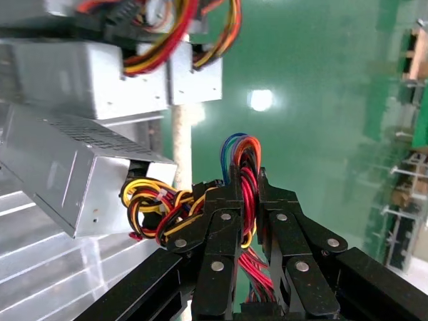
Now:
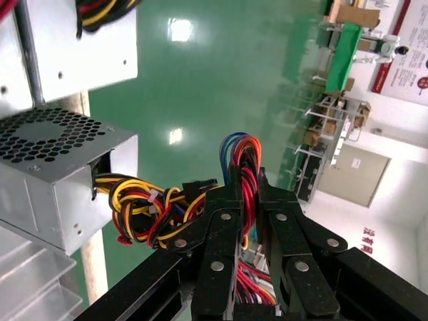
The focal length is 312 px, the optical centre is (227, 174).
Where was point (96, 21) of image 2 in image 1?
[201, 65]
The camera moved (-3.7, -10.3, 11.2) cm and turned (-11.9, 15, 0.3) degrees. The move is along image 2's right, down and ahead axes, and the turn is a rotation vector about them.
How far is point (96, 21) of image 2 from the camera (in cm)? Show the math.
In image 1: (201, 65)
Lens distortion: small
Without the rotation = (201, 65) rotated by (11.9, -15, -0.3) degrees = (106, -25)
Parallax in y = -25 - 21 = -46 px
Pixels from centre = -25 - 174 = -199 px
Depth = (focal length * move down - pixels from centre * move ahead) / parallax = (312 * (-10.3) - (-199) * 11.2) / (-46) = (-3213.6 - (-2228.8)) / (-46) = -984.8 / (-46) = 21.4 cm
